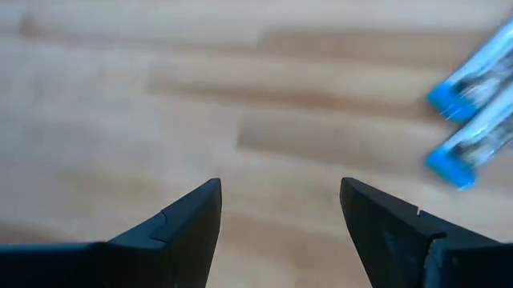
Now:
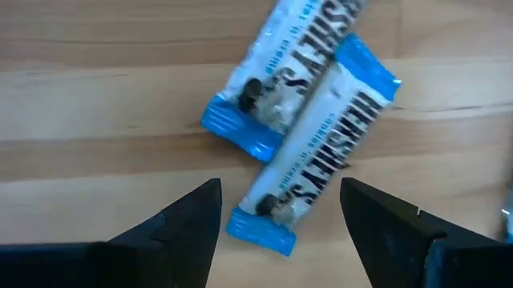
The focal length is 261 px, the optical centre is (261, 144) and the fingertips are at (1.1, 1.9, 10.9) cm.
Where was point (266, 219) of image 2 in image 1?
[456, 159]
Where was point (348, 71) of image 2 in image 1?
out of view
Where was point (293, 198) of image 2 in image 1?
[482, 146]
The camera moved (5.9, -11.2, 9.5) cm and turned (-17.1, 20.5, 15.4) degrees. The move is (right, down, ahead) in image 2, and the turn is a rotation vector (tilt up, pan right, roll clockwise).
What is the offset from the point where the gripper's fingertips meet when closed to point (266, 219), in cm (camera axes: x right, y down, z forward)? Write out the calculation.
Match in image 1: (456, 159)
Lens distortion: small
Corrected for the turn = (456, 159) rotated by (17.1, -20.5, -15.4) degrees = (331, 49)
Shift in y = 49 − 219 = -170 px
Pixels from centre = 49 − 144 = -95 px
Depth = (focal length × move down − pixels from centre × move ahead) ÷ shift = (261 × (-11.2) − (-95) × 9.5) ÷ (-170) = (-2923.2 − (-902.5)) ÷ (-170) = -2020.7 ÷ (-170) = 11.9 cm
Right of the camera = (x − centre x) × depth ÷ focal length = (266 − 261) × 11.9 ÷ 261 = 0.2 cm
Down from the camera = (y − centre y) × depth ÷ focal length = (219 − 144) × 11.9 ÷ 261 = 3.4 cm
From the fingertips = (right, down, depth) − fingertips = (0.2, 3.4, 11.9) − (1.1, 1.9, 10.9) = (-0.9, 1.5, 1.0) cm
Between the fingers? no
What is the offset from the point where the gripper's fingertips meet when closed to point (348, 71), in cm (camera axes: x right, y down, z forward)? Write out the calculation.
Match in image 1: out of view, so can't triangulate
Estimated depth ≈ 10.2 cm
Right of the camera = (x − centre x) × depth ÷ focal length = (348 − 261) × 10.2 ÷ 261 = 3.4 cm
Down from the camera = (y − centre y) × depth ÷ focal length = (71 − 144) × 10.2 ÷ 261 = -2.9 cm
From the fingertips = (right, down, depth) − fingertips = (3.4, -2.9, 10.2) − (1.1, 1.9, 10.9) = (2.3, -4.8, -0.7) cm
Between the fingers? no
